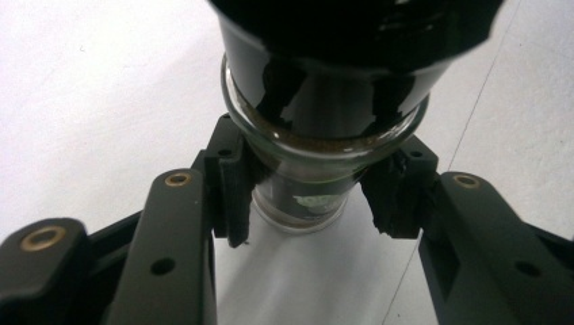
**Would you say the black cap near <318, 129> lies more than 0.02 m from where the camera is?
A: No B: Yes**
B

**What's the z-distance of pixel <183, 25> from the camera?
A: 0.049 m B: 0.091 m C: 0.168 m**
C

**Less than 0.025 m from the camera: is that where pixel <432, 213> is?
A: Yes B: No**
B

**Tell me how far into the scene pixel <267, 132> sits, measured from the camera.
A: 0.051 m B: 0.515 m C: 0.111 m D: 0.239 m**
A

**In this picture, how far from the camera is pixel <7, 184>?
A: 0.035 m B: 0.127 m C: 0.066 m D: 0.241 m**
B

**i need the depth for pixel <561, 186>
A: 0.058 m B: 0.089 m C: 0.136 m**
C

